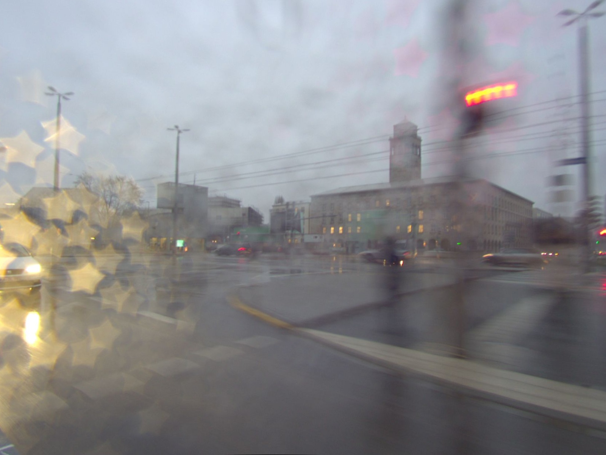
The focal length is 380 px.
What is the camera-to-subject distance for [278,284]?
1140 cm

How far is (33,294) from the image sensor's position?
32.5 ft

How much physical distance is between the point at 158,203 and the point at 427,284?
239ft

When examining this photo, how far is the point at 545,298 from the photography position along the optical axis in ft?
18.6

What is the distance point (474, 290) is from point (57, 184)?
3688 cm

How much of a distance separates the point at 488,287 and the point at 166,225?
70280mm

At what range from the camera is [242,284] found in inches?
478

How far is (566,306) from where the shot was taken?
5.59 m

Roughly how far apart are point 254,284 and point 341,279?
10.5 feet

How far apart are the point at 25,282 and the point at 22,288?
33cm

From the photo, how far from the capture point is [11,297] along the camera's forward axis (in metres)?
9.95

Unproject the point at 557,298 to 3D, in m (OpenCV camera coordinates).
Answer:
(3.55, 0.97, 5.60)

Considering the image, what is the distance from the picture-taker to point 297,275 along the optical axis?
15955mm

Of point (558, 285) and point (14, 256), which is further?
point (14, 256)

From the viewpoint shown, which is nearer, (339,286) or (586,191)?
(586,191)

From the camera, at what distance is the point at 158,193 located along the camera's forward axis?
2987 inches

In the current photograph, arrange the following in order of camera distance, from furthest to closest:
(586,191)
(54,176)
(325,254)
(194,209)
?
(194,209) → (325,254) → (54,176) → (586,191)

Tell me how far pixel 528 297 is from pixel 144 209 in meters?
45.6

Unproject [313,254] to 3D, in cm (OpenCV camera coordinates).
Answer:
(174, 456, 6523)

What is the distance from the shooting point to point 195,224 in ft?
256

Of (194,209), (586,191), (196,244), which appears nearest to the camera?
(586,191)

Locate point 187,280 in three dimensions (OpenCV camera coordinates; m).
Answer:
(-12.16, 5.35, 38.73)

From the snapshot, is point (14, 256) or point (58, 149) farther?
point (58, 149)
